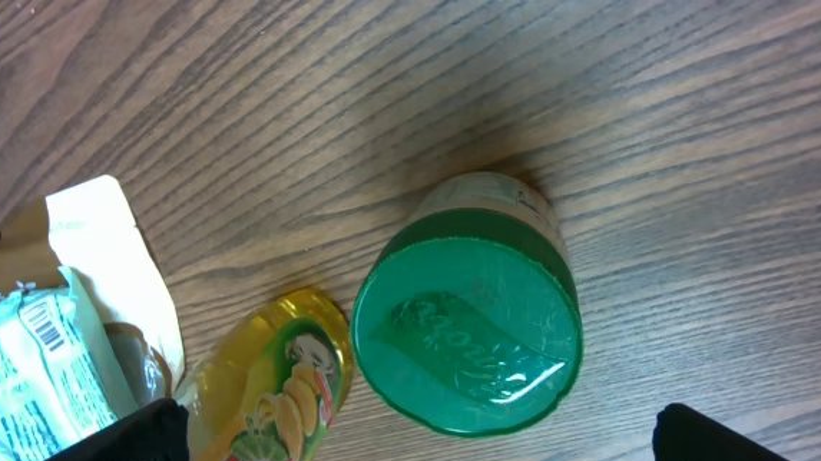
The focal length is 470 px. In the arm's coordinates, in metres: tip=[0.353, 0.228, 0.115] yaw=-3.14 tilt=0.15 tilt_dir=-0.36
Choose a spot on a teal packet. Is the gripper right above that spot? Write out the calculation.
Teal packet: at (53, 384)
Where the gripper would land: (453, 331)
Offset right in the picture ≈ -0.200 m
Offset up in the picture ≈ -0.076 m
Picture right, in the arm's axes = (cos(yaw), sin(yaw)) = (cos(-3.14), sin(-3.14)) = (-1.000, -0.002)
Picture up, in the arm's axes = (-sin(yaw), cos(yaw)) = (0.002, -1.000)
Move = offset right × picture right + offset up × picture up = -0.200 × (-1.000, -0.002) + (-0.076) × (0.002, -1.000) = (0.200, 0.076) m
Goal = tip + move = (0.353, 0.228) + (0.200, 0.076) = (0.553, 0.304) m
Length of the move = √(0.200² + 0.076²) = 0.214 m
Lined up (within 0.02 m)? 0.214 ≥ 0.02, so no
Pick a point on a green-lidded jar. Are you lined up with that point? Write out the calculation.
Green-lidded jar: at (467, 334)
Where the gripper would land: (453, 331)
Offset right in the picture ≈ 0.004 m
Offset up in the picture ≈ -0.001 m
Picture right, in the arm's axes = (cos(yaw), sin(yaw)) = (cos(-3.14), sin(-3.14)) = (-1.000, -0.002)
Picture up, in the arm's axes = (-sin(yaw), cos(yaw)) = (0.002, -1.000)
Move = offset right × picture right + offset up × picture up = 0.004 × (-1.000, -0.002) + (-0.001) × (0.002, -1.000) = (-0.004, 0.001) m
Goal = tip + move = (0.353, 0.228) + (-0.004, 0.001) = (0.349, 0.229) m
Length of the move = √((-0.004)² + 0.001²) = 0.004 m
Lined up (within 0.02 m)? 0.004 < 0.02, so yes
